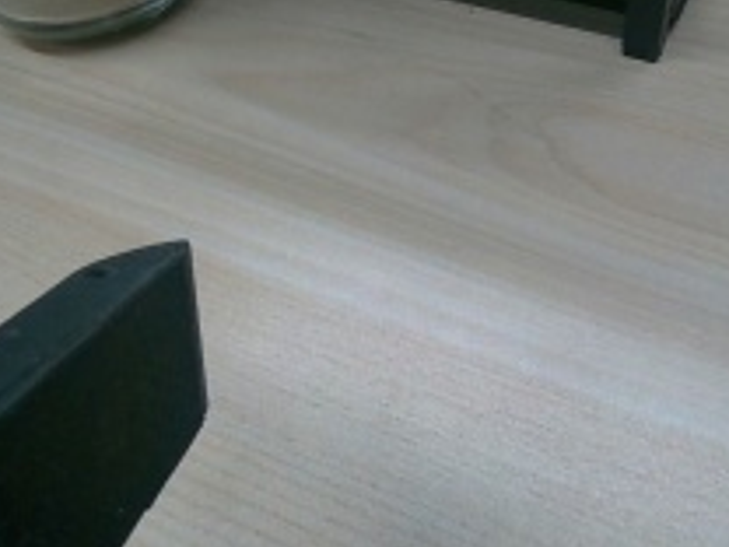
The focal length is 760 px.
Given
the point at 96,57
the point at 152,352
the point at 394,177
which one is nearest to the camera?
the point at 152,352

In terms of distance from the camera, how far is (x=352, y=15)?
31.9cm

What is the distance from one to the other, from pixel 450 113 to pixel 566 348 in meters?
0.107

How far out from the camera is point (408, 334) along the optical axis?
0.702ft

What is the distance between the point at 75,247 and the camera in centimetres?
25.4

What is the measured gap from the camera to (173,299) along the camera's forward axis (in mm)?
90

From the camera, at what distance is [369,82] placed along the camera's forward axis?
28.9cm

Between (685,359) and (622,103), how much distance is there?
0.359 ft

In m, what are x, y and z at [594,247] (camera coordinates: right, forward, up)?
(0.070, 0.224, 0.008)

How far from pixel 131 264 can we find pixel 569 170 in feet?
0.611

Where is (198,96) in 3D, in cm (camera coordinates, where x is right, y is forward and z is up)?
(-6.1, 29.6, 6.7)

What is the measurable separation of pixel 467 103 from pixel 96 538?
0.734 ft

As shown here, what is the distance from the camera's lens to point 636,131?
0.252 meters

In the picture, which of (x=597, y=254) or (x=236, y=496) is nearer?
(x=236, y=496)

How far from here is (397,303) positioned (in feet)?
0.727

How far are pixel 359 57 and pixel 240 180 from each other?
0.075 m

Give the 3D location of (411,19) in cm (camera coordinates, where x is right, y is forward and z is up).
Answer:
(2.0, 31.1, 10.6)

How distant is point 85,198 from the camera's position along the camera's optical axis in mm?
267

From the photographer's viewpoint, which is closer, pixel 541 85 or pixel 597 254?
pixel 597 254

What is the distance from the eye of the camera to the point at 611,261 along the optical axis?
21.9cm

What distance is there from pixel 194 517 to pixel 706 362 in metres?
0.133

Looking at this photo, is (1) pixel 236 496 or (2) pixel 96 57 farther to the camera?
(2) pixel 96 57

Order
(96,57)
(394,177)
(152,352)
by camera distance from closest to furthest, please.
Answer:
(152,352) < (394,177) < (96,57)
